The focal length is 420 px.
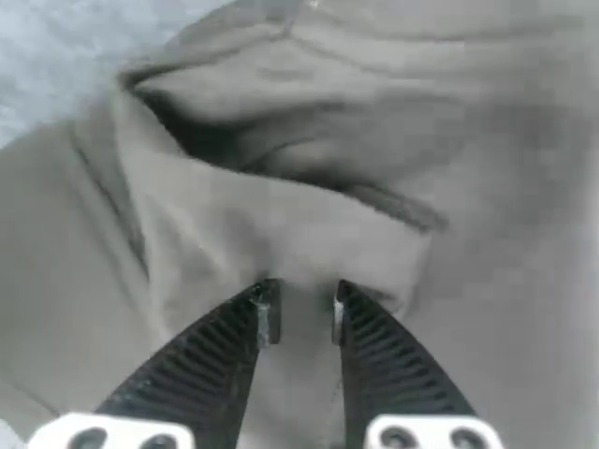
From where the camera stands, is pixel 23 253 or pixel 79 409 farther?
pixel 79 409

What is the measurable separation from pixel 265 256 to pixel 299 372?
46 mm

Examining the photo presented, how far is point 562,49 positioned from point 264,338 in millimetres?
113

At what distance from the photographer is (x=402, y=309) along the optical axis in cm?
14.2

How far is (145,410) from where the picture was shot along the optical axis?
7.9 cm

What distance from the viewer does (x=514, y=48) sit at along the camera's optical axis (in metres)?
0.114

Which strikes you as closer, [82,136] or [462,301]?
[82,136]

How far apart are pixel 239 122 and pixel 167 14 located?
3.1cm

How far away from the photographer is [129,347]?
0.468 feet

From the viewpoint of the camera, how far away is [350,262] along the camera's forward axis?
0.130m

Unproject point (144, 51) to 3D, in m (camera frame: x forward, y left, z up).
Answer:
(0.108, 0.042, 0.044)

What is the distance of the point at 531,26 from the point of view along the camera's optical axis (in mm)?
111

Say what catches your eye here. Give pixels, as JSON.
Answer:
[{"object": "olive shirt", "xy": [281, 215]}]

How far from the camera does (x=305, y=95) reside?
11.5 cm

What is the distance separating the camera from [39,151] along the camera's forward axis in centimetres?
11.5

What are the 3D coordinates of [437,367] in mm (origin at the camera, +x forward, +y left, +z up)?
(92, -28, -31)

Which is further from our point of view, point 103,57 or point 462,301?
point 462,301

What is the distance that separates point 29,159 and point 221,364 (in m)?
0.079
